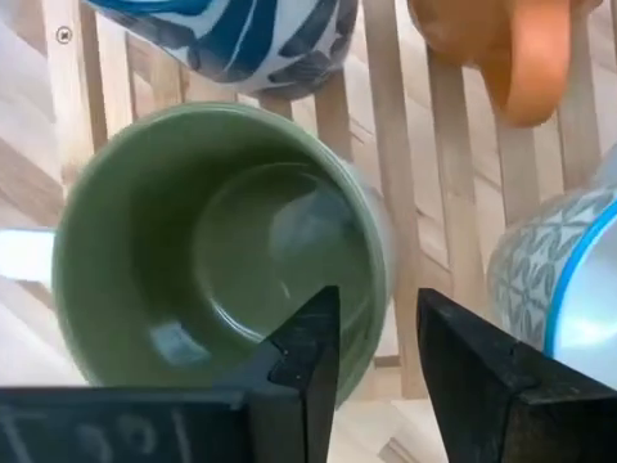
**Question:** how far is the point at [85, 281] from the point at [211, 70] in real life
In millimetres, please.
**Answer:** 74 mm

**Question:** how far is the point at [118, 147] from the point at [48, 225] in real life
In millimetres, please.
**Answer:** 389 mm

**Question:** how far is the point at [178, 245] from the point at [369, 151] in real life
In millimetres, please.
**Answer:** 94 mm

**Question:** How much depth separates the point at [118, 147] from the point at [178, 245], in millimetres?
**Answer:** 51 mm

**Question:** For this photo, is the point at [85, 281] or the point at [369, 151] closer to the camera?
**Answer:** the point at [85, 281]

